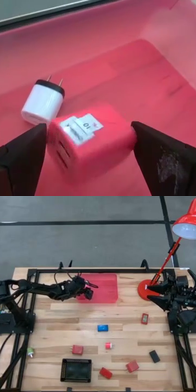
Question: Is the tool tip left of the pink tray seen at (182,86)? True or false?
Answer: True.

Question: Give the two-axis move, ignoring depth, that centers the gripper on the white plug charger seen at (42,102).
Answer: 3.8 cm left and 0.2 cm up should do it.

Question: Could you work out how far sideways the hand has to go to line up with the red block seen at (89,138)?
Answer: Roughly 0.3 cm left for the red block seen at (89,138).

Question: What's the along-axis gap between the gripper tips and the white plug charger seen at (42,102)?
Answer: Looks like 4.2 cm.

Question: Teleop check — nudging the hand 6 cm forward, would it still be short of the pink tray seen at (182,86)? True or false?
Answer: True.

